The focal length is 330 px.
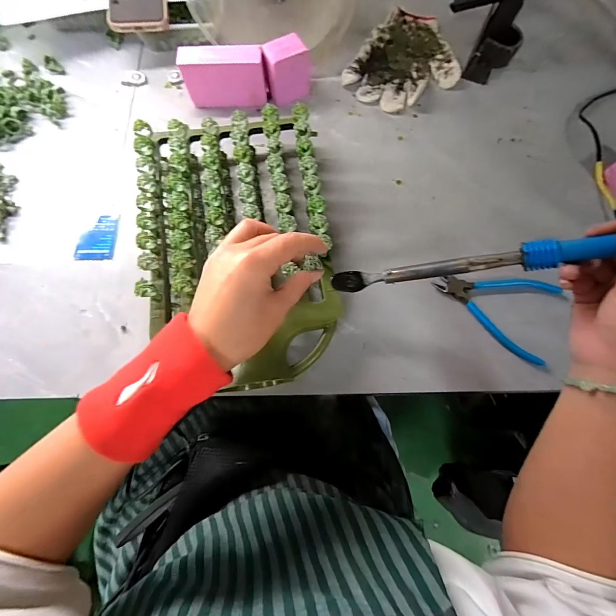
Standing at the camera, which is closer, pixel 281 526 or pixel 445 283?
pixel 281 526

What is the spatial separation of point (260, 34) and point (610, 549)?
73.7 cm

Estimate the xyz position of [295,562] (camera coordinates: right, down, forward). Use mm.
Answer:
(-10, 214, 289)

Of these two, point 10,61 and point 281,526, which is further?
point 10,61

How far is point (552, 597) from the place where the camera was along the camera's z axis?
0.820ft

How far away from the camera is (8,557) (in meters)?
0.208

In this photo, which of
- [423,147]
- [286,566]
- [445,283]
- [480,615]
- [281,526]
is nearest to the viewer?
[480,615]

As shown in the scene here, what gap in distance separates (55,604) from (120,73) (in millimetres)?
632

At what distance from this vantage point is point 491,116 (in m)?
0.482

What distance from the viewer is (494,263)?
287mm

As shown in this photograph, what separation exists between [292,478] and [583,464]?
0.278m

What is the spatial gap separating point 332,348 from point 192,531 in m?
0.234

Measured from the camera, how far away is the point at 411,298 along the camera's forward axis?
39.5 centimetres

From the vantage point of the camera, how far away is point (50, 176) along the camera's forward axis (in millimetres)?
455

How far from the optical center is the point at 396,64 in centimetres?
49.4

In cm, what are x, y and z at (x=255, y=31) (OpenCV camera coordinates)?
(-8.1, -43.5, 50.1)

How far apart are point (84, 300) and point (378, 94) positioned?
1.618 feet

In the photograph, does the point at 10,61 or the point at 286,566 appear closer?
the point at 286,566

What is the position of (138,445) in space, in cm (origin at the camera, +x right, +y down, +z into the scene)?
(-11.3, 9.1, 22.9)

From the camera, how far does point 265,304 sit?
0.255 m

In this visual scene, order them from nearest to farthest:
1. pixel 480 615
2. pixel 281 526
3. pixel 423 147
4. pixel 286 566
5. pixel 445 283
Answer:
pixel 480 615
pixel 286 566
pixel 281 526
pixel 445 283
pixel 423 147

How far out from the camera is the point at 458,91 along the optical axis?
490 mm

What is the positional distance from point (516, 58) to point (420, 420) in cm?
97.0
